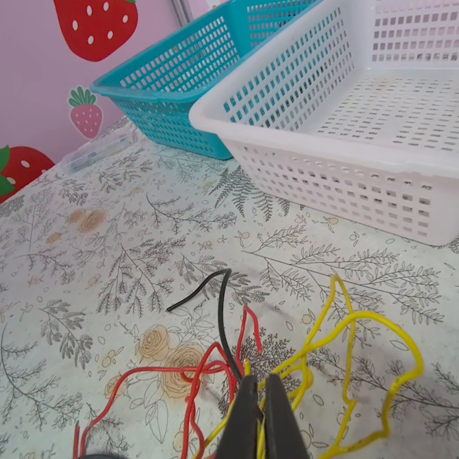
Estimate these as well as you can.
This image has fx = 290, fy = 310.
Question: Please say whether the outer white basket at 415,97 lies to the right of the robot's hand.
Answer: yes

Question: By how much should the gripper move forward to bring its tips level with the outer white basket at 415,97, in millimeters?
Answer: 331

Question: To center the gripper's aim on the outer white basket at 415,97, which vertical direction in the camera picture?
Answer: up

